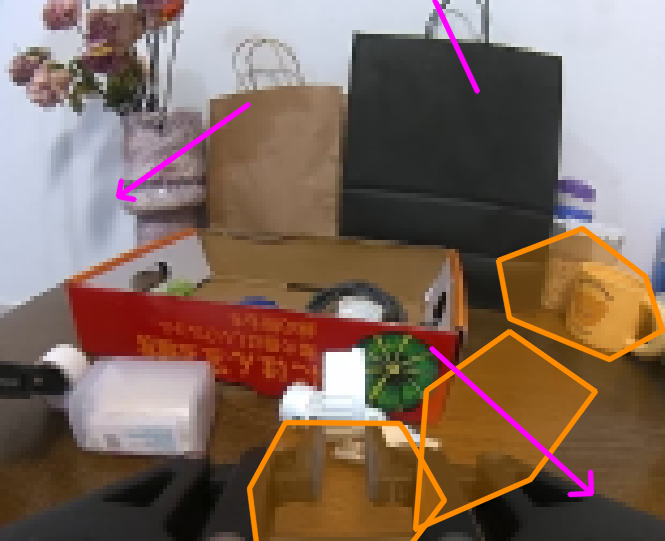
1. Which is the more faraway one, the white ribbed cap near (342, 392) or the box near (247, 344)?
It would be the box.
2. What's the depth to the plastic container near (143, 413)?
Approximately 18.6 cm.
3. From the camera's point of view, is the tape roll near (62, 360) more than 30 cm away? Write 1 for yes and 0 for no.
0
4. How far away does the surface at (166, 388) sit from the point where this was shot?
It's about 20.7 cm away.
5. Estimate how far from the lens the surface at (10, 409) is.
Its depth is about 22.3 cm.
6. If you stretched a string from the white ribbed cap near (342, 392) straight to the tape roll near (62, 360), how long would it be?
Looks like 21.4 cm.
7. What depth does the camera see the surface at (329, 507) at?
Maybe 17.5 cm.
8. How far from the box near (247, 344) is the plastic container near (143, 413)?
Looks like 8.9 cm.
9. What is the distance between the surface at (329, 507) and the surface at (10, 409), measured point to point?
Close to 26.8 cm.
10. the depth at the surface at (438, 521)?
Looks like 5.5 cm.
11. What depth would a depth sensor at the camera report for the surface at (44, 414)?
The depth is 22.5 cm.
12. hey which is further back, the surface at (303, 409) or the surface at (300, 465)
The surface at (303, 409) is the more distant one.
